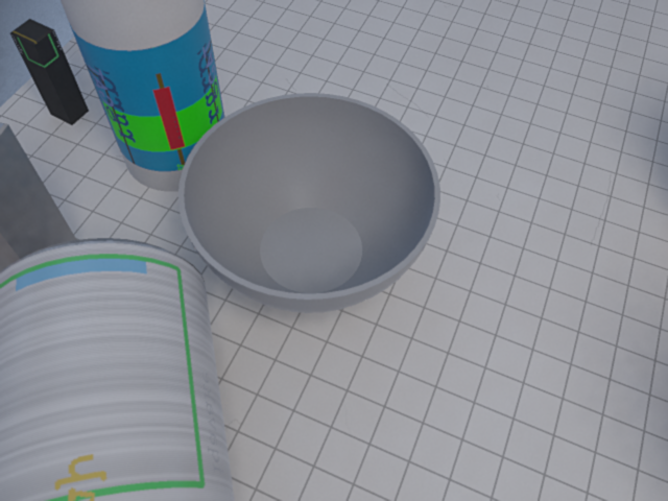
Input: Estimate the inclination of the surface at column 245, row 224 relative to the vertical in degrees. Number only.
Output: 42
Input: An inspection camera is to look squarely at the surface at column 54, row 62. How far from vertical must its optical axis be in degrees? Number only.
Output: 90
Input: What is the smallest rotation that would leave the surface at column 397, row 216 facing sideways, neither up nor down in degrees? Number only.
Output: 35
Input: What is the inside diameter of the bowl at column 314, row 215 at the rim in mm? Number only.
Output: 97
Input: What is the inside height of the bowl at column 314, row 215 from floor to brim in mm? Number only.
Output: 46
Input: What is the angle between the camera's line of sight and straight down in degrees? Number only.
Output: 33
